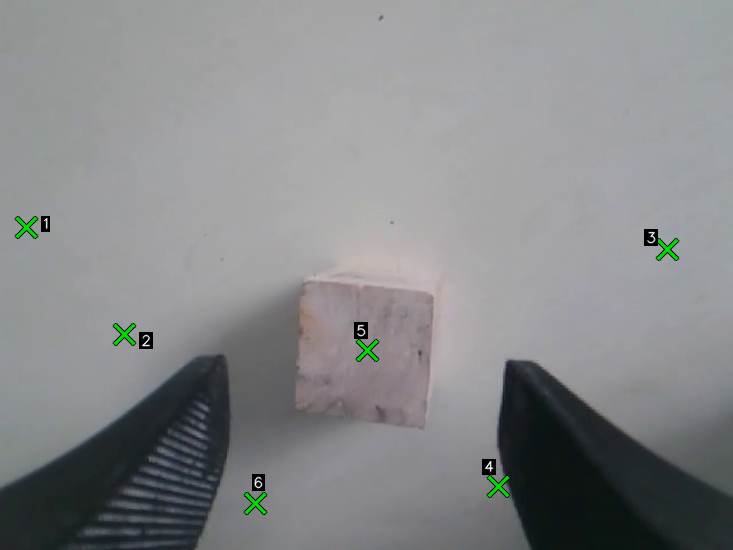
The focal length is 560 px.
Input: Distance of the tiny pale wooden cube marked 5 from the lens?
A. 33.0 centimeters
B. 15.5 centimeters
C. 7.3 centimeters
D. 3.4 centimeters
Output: B
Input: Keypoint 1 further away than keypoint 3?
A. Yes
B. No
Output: A
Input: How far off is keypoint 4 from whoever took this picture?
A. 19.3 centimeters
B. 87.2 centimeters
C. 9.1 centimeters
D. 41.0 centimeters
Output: A
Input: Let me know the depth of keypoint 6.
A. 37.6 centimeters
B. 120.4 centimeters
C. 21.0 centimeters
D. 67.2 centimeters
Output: C
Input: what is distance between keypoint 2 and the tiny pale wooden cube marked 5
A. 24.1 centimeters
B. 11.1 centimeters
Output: B
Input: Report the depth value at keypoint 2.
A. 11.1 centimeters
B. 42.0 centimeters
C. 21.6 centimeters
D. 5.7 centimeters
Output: C
